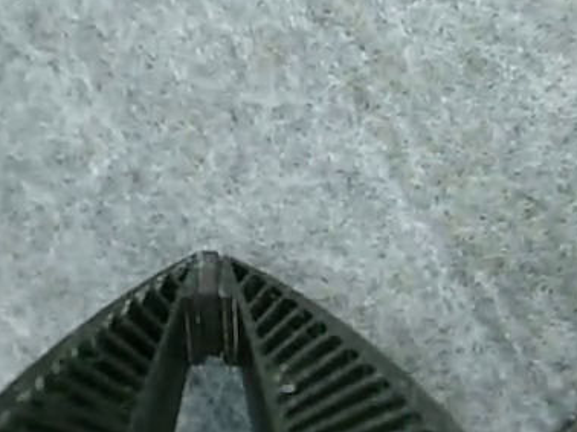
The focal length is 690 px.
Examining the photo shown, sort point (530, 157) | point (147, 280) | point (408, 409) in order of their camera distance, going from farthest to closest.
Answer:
point (530, 157), point (147, 280), point (408, 409)

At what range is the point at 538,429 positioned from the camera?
142 mm

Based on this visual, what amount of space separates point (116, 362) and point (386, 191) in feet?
0.205

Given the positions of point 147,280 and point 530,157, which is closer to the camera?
point 147,280

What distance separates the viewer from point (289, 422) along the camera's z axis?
0.090m

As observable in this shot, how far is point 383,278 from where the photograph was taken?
0.137 metres

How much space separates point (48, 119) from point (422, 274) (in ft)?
0.253

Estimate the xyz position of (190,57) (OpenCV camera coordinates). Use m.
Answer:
(-0.019, -0.030, 0.130)

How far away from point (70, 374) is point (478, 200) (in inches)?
3.30

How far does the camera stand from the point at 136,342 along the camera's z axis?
10.5cm

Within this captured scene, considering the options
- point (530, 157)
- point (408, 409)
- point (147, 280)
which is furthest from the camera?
point (530, 157)

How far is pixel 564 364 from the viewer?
5.62 inches

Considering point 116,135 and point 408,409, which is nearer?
point 408,409

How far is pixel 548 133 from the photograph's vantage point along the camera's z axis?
142 millimetres

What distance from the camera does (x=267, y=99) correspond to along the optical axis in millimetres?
133

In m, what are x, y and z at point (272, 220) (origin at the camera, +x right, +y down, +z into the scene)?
(-0.003, 0.001, 0.133)

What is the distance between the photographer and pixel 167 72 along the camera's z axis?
0.129m

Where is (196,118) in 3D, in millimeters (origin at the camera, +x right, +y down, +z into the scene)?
(-18, -19, 130)

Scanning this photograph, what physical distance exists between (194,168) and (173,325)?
0.034m

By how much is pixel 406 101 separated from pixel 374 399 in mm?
65

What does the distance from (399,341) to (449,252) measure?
20mm

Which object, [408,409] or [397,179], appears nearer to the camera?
[408,409]

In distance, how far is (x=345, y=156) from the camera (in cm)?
13.5
